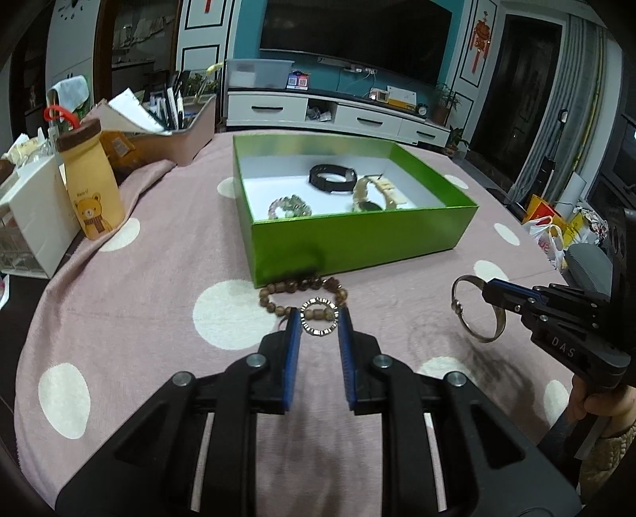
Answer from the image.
<question>Seen from the camera, which is farther off, the spot at pixel x=196, y=66 or the stationery holder @ x=175, y=131?</question>
<answer>The spot at pixel x=196, y=66.</answer>
